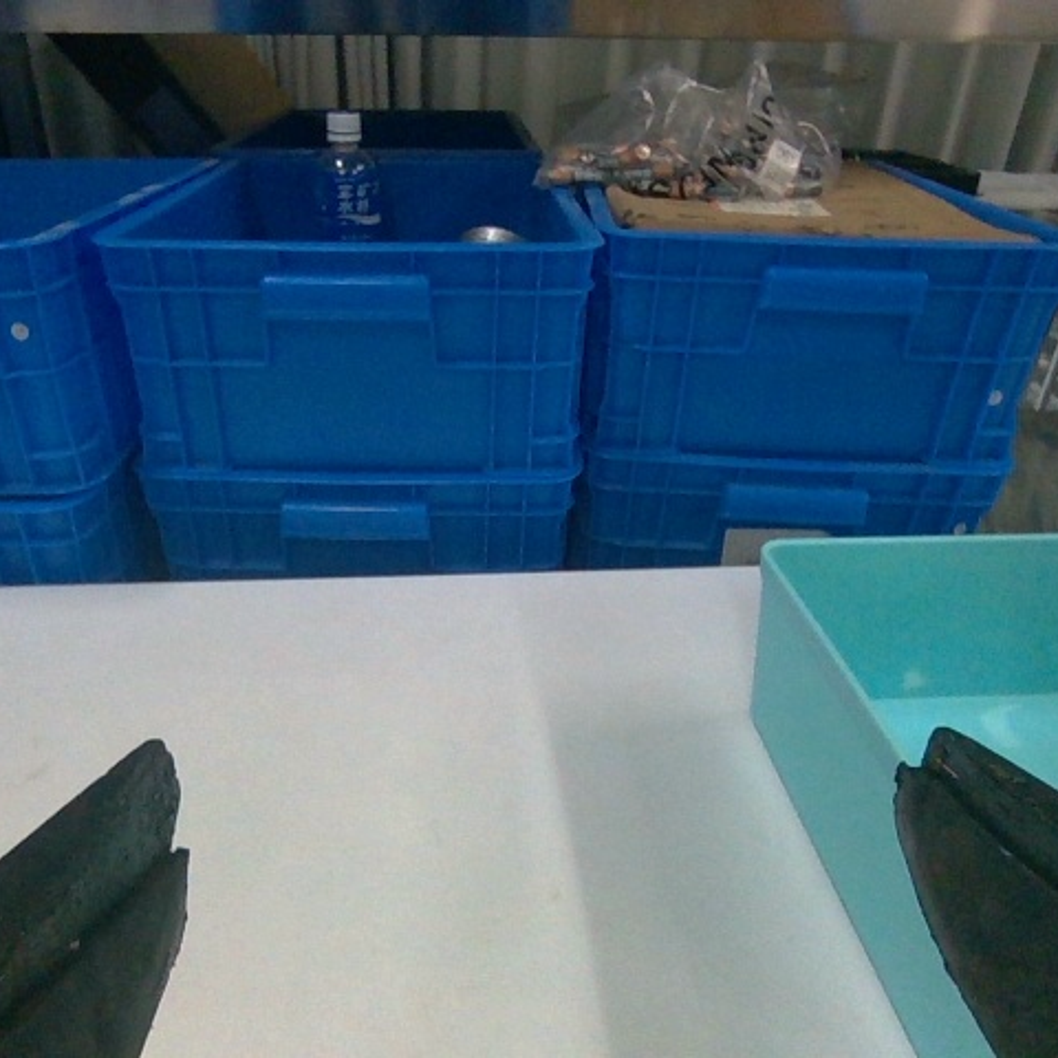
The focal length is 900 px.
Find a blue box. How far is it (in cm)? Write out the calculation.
Pixel: (419, 351)
Edges: (124, 314), (583, 314)
Apparent span = 583 - 124 = 459 px
Actual span: about 29.0 cm
Depth = focal length * actual span / apparent span = 900 * 29.0 / 459 = 56.9 cm
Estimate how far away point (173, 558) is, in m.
0.659
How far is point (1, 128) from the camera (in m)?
1.096
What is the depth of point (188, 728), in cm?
47.6
